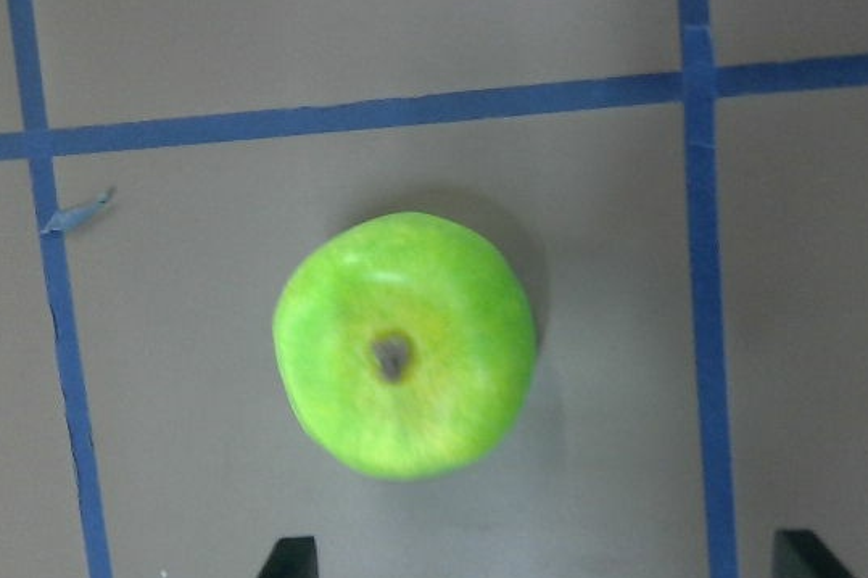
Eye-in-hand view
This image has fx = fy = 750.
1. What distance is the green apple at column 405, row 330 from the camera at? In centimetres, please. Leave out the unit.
21.6
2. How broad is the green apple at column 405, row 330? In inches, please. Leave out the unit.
3.1
